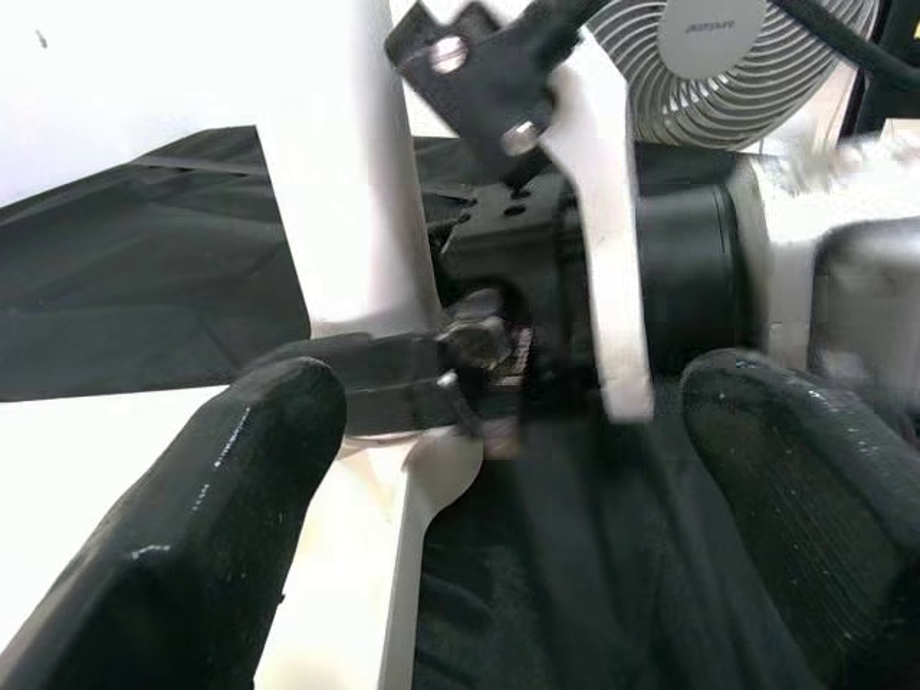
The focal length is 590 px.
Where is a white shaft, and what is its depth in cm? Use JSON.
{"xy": [337, 140], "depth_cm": 13.2}
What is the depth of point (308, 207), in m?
0.140
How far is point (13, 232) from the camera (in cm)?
42.2
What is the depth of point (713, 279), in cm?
11.3
